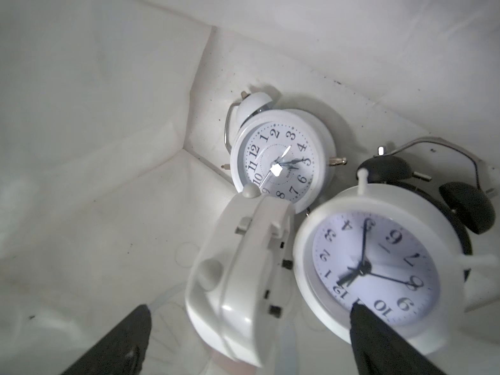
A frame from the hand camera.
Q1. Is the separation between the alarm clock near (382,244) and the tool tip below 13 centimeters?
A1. yes

